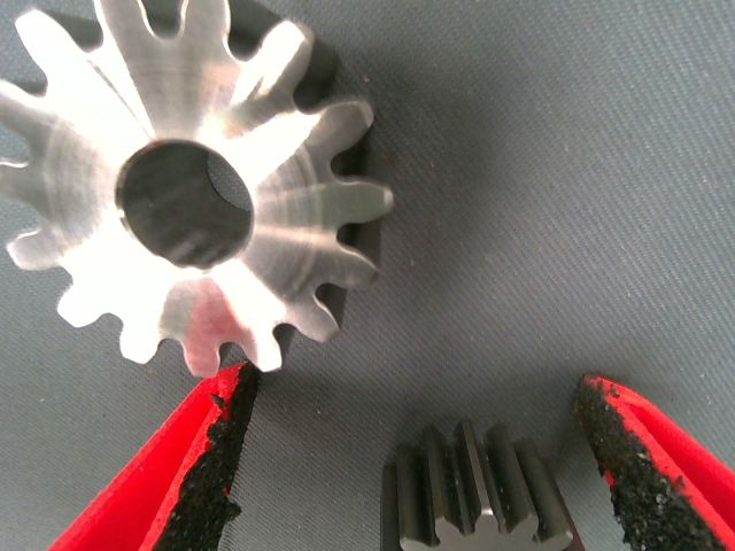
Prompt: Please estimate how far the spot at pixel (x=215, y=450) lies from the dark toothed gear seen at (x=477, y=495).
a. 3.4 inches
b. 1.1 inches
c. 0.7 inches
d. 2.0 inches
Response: d

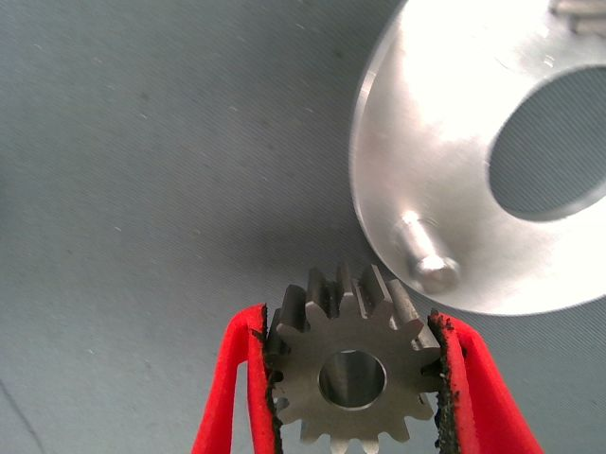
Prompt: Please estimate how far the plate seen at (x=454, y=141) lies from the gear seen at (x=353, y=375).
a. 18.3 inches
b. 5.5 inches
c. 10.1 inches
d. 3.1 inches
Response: d

